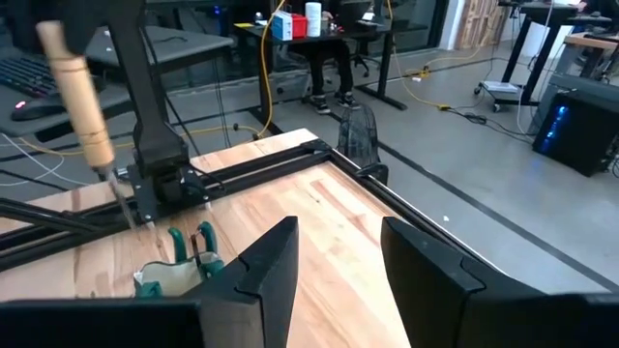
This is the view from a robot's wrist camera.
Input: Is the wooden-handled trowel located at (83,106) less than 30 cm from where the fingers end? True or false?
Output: true
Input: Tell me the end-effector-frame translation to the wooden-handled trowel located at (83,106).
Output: 16.6 cm to the left, 2.6 cm up, 11.3 cm forward
